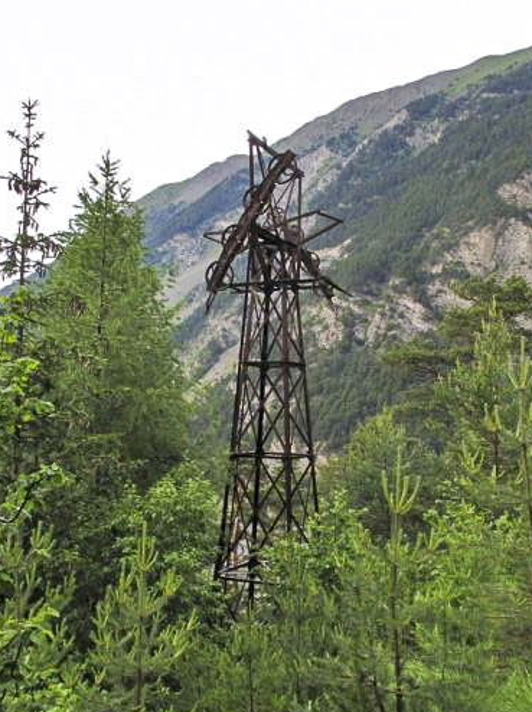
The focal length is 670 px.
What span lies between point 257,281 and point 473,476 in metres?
7.49

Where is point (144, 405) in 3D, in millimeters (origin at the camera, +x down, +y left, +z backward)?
(854, 2088, -11594)

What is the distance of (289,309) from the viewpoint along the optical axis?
13112 mm

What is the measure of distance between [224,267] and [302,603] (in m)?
7.42

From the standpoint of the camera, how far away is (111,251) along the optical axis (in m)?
13.1

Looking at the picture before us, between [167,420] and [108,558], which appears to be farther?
[167,420]

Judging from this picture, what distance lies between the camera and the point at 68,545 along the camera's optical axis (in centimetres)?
972

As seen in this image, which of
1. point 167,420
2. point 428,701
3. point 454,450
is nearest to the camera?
point 428,701

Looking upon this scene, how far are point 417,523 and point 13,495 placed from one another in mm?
18763

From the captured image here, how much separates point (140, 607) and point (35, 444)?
14.3 feet

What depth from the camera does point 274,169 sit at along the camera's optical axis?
43.9 feet

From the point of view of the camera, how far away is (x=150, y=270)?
1350 cm

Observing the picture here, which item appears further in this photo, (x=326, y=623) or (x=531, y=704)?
(x=326, y=623)

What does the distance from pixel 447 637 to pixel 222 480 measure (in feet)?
27.3

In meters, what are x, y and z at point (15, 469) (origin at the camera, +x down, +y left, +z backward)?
(1.53, 3.39, -9.12)

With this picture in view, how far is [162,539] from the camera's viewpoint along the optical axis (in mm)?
9863

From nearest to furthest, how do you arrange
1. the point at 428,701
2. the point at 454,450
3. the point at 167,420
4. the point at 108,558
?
the point at 428,701 → the point at 108,558 → the point at 167,420 → the point at 454,450

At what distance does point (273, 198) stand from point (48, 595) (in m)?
9.21

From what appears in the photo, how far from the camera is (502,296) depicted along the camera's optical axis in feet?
86.8

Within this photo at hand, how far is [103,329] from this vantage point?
11838 mm

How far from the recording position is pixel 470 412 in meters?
18.3

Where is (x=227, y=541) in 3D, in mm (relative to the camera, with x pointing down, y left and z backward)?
(3319, 698, -12105)
